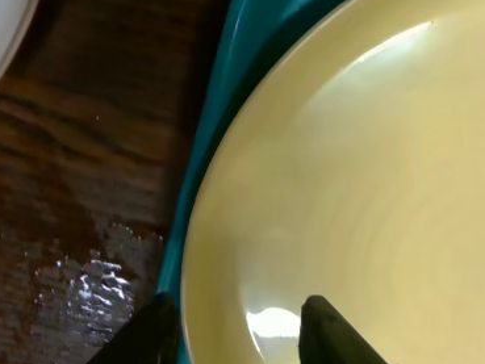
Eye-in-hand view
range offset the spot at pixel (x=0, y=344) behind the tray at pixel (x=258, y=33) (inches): 1.2
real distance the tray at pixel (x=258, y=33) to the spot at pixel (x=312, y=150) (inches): 1.4
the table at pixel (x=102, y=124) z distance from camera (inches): 4.9
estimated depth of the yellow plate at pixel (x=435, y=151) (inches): 5.0
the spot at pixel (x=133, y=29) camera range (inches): 4.6
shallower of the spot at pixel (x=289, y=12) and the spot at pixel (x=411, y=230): spot at pixel (x=289, y=12)
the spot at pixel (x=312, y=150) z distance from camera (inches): 4.9
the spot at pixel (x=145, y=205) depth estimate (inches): 5.2
